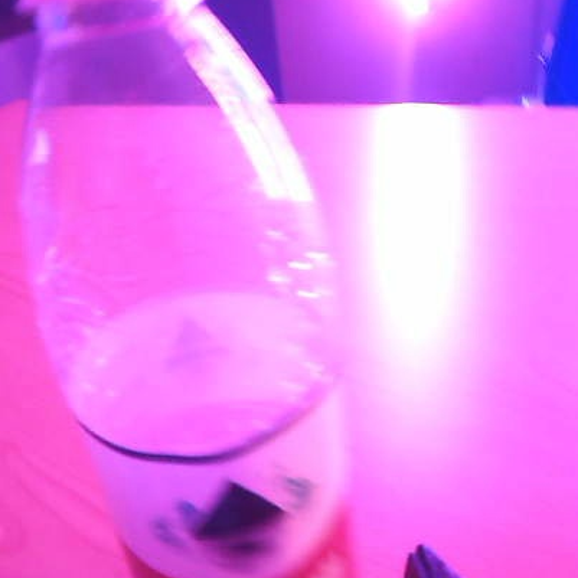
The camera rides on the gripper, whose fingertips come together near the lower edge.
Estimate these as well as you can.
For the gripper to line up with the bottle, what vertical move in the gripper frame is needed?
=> up: 3 centimeters
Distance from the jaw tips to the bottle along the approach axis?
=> roughly 5 centimeters
